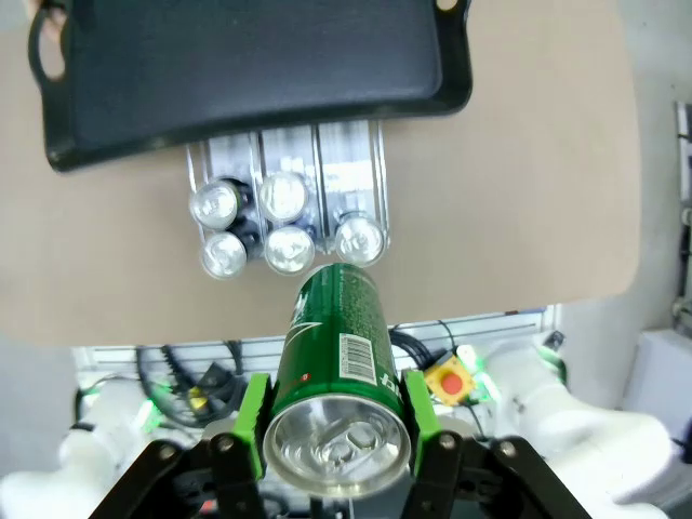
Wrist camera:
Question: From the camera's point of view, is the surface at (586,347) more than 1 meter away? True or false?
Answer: True

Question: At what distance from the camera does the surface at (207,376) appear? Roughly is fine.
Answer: 73 centimeters

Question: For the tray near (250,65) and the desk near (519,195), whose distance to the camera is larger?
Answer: The desk

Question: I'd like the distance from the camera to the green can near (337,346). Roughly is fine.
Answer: 14 centimeters

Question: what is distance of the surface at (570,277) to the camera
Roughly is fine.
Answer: 57 centimeters

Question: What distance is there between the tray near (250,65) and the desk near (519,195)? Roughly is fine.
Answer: 42 centimeters

